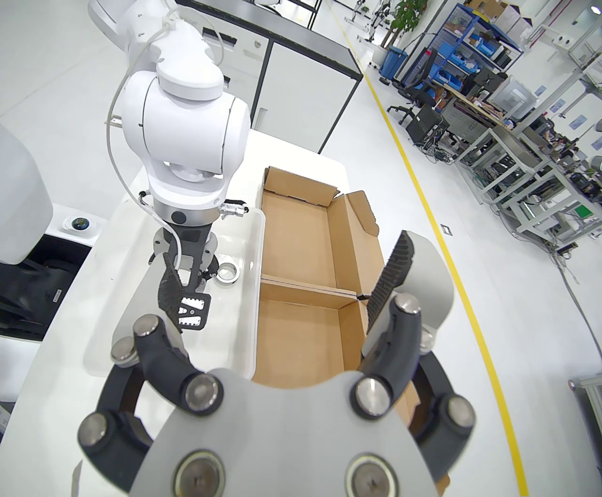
A string stretched from the cardboard box @ <349, 220> to pixel <500, 326> would measure 6.8ft.
Comparing the cardboard box @ <349, 220> and pixel <500, 326>, the smaller distance from the camera belongs to the cardboard box @ <349, 220>.
Pixel <495, 223> appears at a camera distance of 9.2ft.
Out of pixel <76, 360> and pixel <357, 105>, closest to the camera is pixel <76, 360>.
The distance separating pixel <450, 234> and pixel <523, 380> is roughly 4.3ft.
